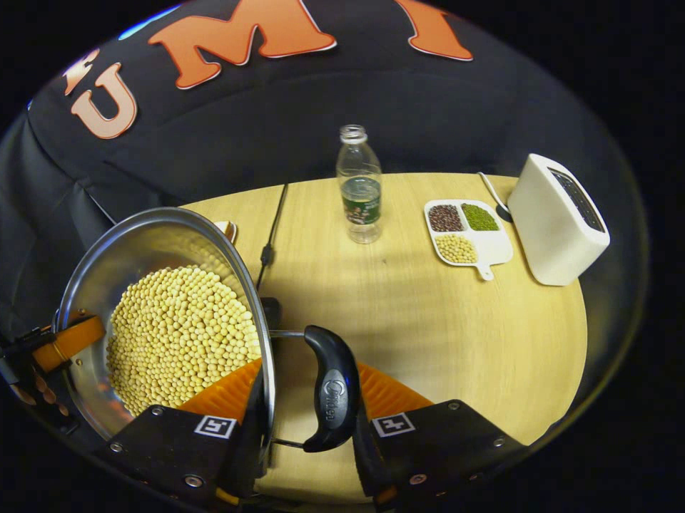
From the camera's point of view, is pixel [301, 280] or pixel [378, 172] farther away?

Pixel [301, 280].

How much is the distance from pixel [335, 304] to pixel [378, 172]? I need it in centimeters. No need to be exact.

About 24 centimeters.

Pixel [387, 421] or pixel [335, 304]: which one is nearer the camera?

Pixel [387, 421].

